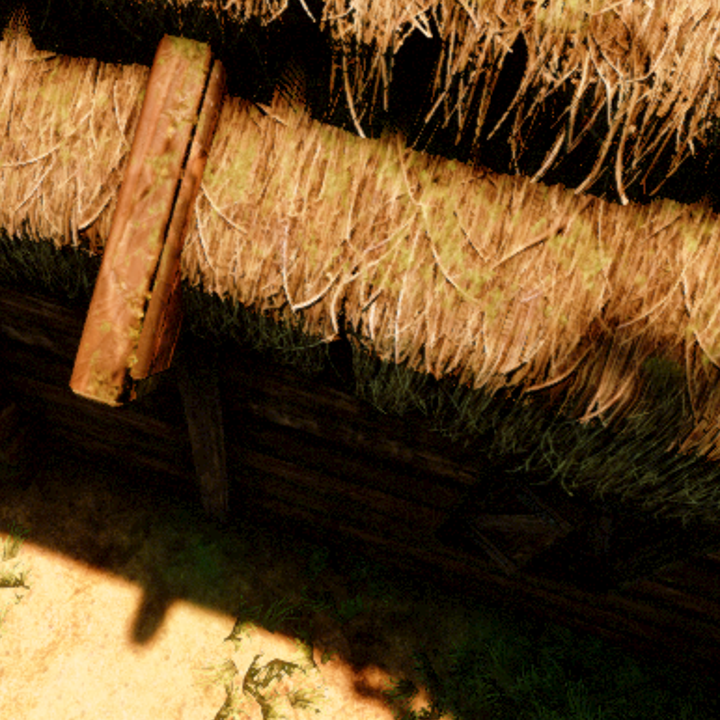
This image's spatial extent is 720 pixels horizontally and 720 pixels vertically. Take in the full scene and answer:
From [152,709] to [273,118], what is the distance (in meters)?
4.07

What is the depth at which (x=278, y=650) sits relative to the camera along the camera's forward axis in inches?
173

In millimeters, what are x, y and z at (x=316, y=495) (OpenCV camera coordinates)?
(-313, 887, 4004)

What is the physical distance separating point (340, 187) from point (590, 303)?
2.51ft

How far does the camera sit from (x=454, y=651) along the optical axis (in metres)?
4.58

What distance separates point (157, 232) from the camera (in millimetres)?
1627

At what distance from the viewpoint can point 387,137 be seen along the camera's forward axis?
1.69 meters

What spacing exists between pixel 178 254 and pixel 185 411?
1.74m

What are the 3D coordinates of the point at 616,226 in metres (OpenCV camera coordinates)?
(0.69, -0.37, 1.70)

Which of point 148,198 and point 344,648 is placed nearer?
point 148,198

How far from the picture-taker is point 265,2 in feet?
4.85

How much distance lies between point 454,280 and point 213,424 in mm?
1991

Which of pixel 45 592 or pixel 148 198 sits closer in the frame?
pixel 148 198

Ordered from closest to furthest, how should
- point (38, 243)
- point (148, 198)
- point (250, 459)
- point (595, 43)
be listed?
point (595, 43)
point (148, 198)
point (38, 243)
point (250, 459)

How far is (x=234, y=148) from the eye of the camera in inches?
66.5

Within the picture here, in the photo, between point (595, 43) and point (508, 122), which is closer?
point (595, 43)

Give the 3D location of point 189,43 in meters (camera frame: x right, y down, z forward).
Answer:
(-0.48, -0.88, 1.58)

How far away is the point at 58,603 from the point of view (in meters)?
4.29

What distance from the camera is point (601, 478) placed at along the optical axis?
6.94ft

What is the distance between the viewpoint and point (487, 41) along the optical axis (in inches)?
57.9

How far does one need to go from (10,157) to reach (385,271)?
1.20 metres

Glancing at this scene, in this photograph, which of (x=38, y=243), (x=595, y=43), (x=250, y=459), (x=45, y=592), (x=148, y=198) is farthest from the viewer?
(x=45, y=592)

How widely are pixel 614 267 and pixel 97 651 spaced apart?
426 cm
